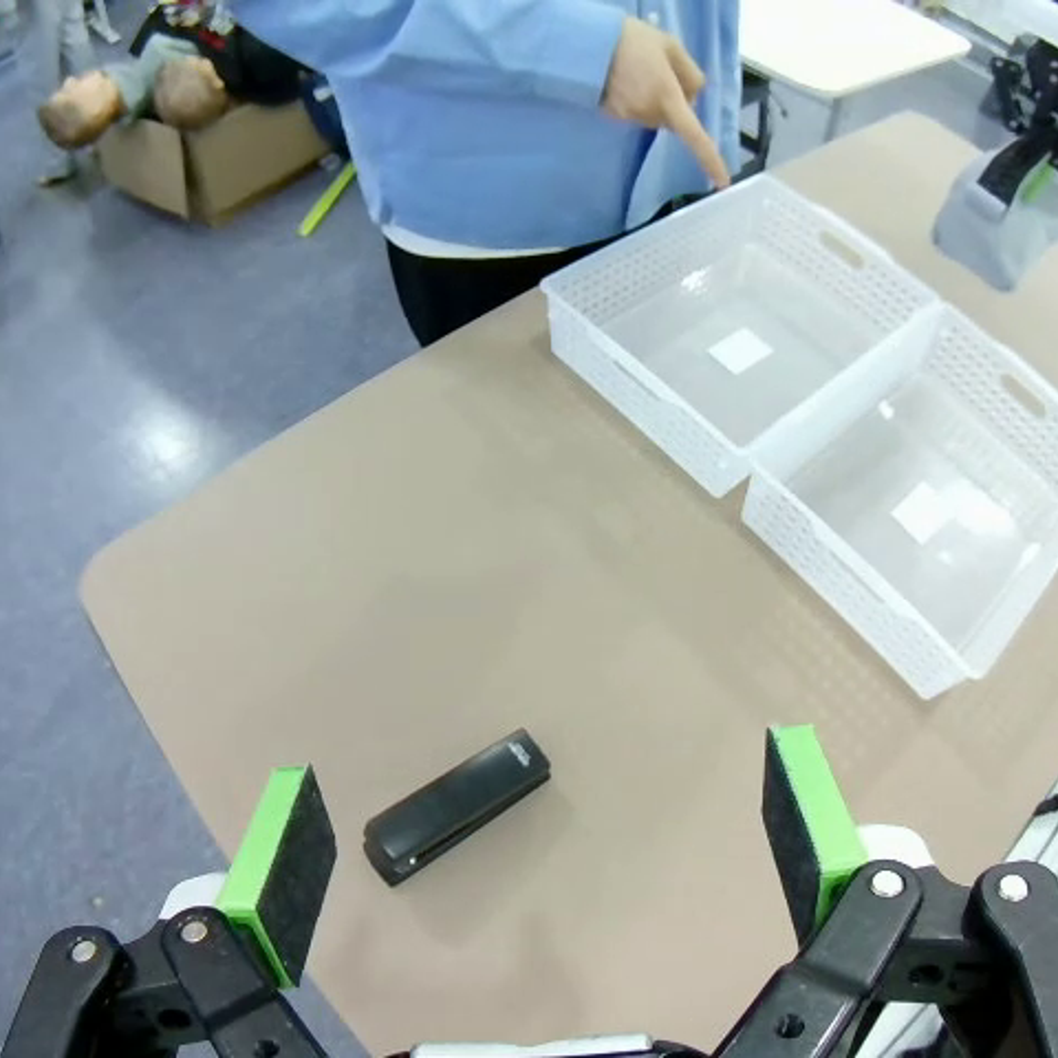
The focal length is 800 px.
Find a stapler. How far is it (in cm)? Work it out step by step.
Position in the image: (461, 810)
Edge pixels: (371, 861), (538, 749)
Size in pixels = √((538 - 371)² + (861 - 749)²) = 201 px
Actual size ≈ 11.5 cm
Distance from the camera = focal length × actual size / size in pixels = 800 × 11.5 / 201 = 45.8 cm
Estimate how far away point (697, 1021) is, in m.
0.403
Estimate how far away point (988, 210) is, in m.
0.414
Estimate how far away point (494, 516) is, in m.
0.580
